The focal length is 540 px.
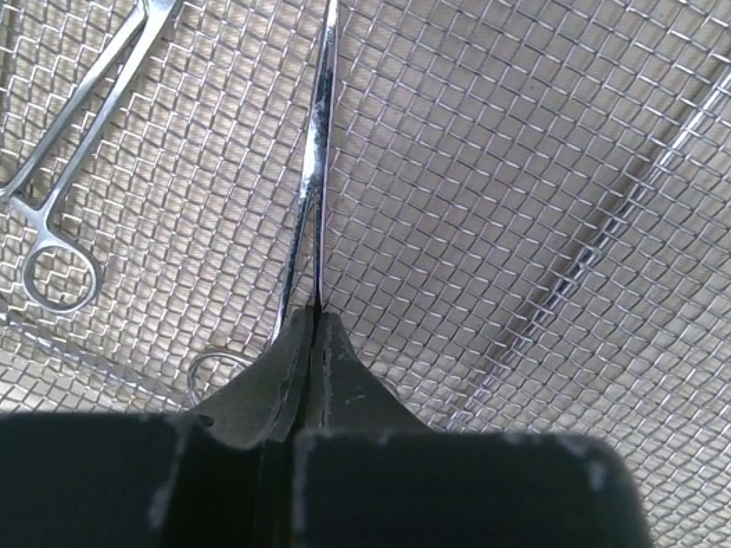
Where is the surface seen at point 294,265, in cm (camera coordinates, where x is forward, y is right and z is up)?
(15.0, -2.0, 0.2)

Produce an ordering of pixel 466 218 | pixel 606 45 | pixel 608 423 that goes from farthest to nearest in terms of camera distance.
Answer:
pixel 608 423 > pixel 466 218 > pixel 606 45

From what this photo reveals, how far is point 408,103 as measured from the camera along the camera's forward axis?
0.417ft

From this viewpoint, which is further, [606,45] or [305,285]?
[305,285]

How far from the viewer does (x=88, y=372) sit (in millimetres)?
177

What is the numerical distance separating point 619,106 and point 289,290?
9.5 cm

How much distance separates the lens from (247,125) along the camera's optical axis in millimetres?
133

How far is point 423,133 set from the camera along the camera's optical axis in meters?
0.130

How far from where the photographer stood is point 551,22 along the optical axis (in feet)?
0.382

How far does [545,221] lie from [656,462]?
0.090 metres

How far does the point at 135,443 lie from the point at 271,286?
0.122m

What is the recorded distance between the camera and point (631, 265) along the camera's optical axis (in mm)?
141

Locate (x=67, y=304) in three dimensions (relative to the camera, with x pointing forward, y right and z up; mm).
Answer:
(164, -93, -10)

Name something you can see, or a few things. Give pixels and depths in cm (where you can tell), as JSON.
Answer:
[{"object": "slim steel instrument", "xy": [321, 129], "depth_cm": 13.1}, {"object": "rectangular steel wire-mesh tray", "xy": [565, 89]}]

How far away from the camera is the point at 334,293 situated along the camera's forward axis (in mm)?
153

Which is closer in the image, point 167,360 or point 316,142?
point 316,142

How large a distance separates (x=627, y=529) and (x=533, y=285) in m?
0.119

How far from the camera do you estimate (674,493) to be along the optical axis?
176 mm
